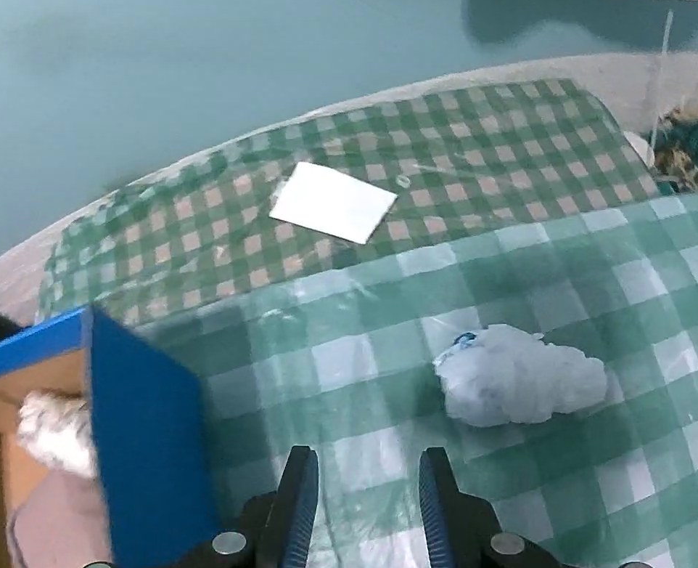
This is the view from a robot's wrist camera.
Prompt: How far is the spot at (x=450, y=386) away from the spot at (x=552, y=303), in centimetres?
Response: roughly 10.6 cm

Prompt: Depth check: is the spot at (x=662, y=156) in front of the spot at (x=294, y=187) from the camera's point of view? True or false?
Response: false

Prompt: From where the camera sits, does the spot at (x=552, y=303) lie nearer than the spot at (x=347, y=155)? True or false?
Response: true

